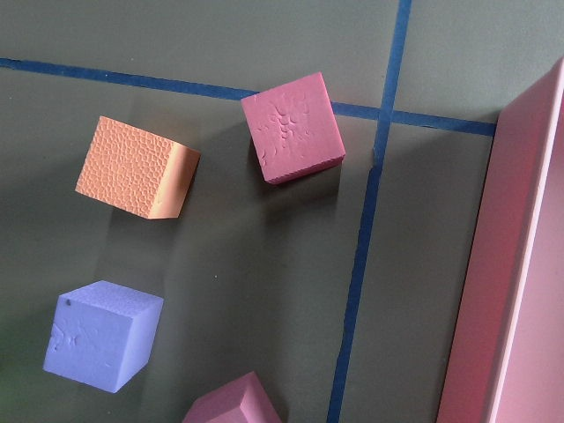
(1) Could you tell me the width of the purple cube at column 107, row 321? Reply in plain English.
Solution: About 3.2 inches.
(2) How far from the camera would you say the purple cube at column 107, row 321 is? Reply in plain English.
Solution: I'd estimate 11.9 inches.
